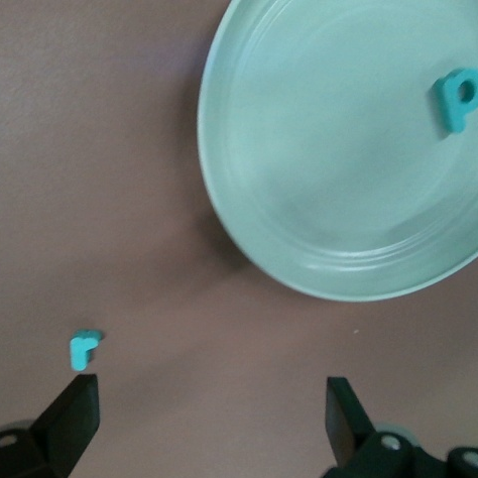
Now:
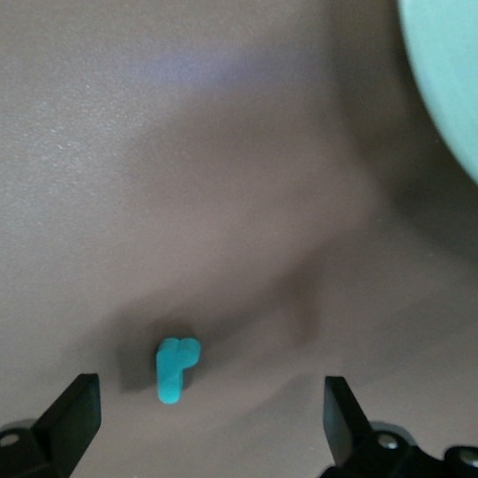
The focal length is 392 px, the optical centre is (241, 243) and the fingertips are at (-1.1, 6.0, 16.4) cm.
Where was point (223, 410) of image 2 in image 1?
[116, 373]
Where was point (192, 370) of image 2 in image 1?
[95, 350]
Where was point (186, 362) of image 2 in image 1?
[90, 345]
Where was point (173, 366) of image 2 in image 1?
[81, 348]
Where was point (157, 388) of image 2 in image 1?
[71, 361]
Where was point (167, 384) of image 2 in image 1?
[77, 359]
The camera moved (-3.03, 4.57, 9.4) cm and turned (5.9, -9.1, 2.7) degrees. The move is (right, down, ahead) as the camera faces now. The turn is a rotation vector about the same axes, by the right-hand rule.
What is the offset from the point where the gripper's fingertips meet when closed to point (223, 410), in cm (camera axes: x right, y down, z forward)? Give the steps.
In image 1: (116, 373)
Lens distortion: small
Without the rotation = (116, 373) rotated by (-5.9, 9.1, -2.7) degrees = (185, 418)
Parallax in x = 185 − 223 = -38 px
Pixels from centre = 185 − 241 = -56 px
Depth = (focal length × move right − pixels from centre × move ahead) ÷ parallax = (392 × (-3.03) − (-56) × 9.4) ÷ (-38) = (-1187.76 − (-526.4)) ÷ (-38) = -661.36 ÷ (-38) = 17.4 cm
Right of the camera = (x − centre x) × depth ÷ focal length = (223 − 241) × 17.4 ÷ 392 = -0.8 cm
Down from the camera = (y − centre y) × depth ÷ focal length = (410 − 243) × 17.4 ÷ 392 = 7.4 cm
Offset = (right, down, depth) − fingertips = (-0.8, 7.4, 17.4) − (-1.1, 6.0, 16.4) = (0.3, 1.4, 1.0) cm
Between the fingers? maybe
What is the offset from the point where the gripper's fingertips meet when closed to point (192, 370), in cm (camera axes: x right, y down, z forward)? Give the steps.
In image 1: (95, 350)
Lens distortion: small, but the parallax is too slight for a reliable depth
Depth by eye ≈ 16.1 cm
Right of the camera = (x − centre x) × depth ÷ focal length = (192 − 241) × 16.1 ÷ 392 = -2.0 cm
Down from the camera = (y − centre y) × depth ÷ focal length = (370 − 243) × 16.1 ÷ 392 = 5.2 cm
Offset = (right, down, depth) − fingertips = (-2.0, 5.2, 16.1) − (-1.1, 6.0, 16.4) = (-0.9, -0.8, -0.3) cm
Between the fingers? yes
